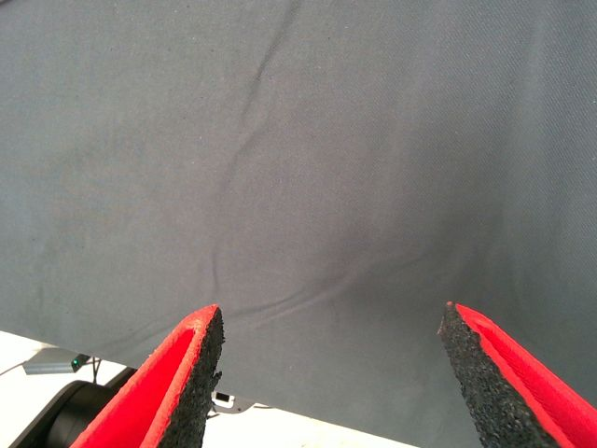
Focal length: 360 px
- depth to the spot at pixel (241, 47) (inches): 7.2
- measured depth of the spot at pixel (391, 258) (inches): 8.2
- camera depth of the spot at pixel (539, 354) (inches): 8.4
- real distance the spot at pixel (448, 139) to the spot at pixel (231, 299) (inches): 6.1
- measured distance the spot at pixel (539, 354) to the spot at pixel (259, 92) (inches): 8.7
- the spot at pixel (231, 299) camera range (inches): 9.0
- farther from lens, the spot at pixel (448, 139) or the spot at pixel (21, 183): spot at pixel (21, 183)
